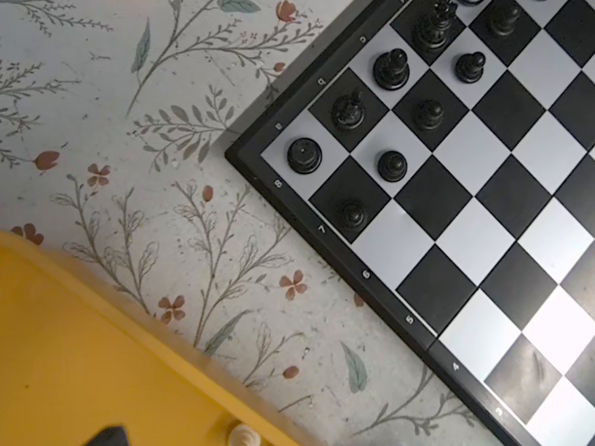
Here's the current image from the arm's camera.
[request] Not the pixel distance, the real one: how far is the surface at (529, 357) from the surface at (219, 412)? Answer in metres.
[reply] 0.162
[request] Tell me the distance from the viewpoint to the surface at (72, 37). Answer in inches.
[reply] 12.2
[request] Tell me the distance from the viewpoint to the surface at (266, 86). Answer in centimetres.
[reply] 30.6
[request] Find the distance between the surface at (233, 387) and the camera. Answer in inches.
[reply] 10.7
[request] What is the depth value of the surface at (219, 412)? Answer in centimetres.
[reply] 30.3
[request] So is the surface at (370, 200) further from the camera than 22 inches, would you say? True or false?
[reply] false
